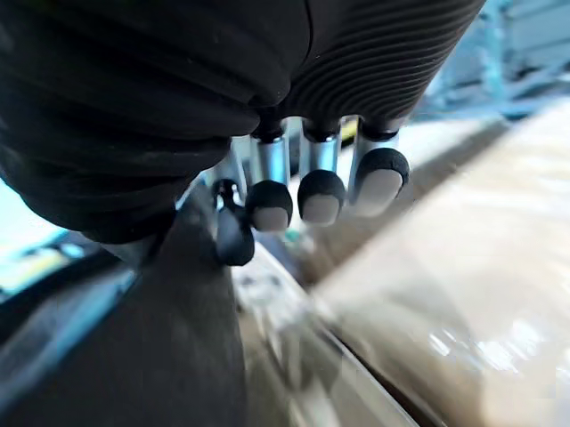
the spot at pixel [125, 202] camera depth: 6.3 centimeters.
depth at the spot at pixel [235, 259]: 9.8 centimeters.
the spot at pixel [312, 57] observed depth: 6.3 centimeters.
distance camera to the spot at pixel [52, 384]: 3.8 centimeters.
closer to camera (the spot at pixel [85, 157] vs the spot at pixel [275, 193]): The spot at pixel [85, 157].
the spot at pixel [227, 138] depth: 6.8 centimeters.
